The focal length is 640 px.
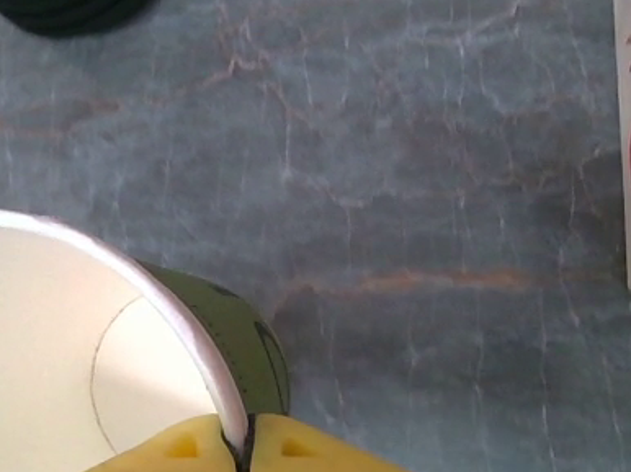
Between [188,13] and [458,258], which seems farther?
[188,13]

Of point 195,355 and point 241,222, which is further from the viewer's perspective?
point 241,222

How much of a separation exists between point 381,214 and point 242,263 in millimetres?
54

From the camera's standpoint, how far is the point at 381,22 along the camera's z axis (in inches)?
9.43

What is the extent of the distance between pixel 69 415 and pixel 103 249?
0.09m

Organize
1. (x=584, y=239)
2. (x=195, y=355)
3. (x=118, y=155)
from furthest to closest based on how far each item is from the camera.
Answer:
(x=118, y=155), (x=584, y=239), (x=195, y=355)

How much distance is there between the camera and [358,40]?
0.24m

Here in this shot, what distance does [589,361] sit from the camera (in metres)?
0.20

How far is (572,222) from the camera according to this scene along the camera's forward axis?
20.9cm

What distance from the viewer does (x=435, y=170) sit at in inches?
8.80

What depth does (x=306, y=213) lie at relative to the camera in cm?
23.3

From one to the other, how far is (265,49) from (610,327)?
0.16m

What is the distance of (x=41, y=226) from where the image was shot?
8.9cm

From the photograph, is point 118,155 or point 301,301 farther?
point 118,155

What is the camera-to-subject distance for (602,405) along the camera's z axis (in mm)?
198

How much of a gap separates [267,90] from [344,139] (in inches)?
1.50

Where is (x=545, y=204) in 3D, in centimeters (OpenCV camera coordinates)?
(7.3, -1.0, 21.2)

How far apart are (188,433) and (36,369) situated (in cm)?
7.9

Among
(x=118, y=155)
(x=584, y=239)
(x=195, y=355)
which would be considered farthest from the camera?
(x=118, y=155)

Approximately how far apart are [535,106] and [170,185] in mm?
136

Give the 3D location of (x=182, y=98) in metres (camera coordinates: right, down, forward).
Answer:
(-0.055, -0.056, 0.257)

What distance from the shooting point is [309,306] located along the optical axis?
226mm

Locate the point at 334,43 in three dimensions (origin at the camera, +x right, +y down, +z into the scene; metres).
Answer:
(0.007, -0.074, 0.243)
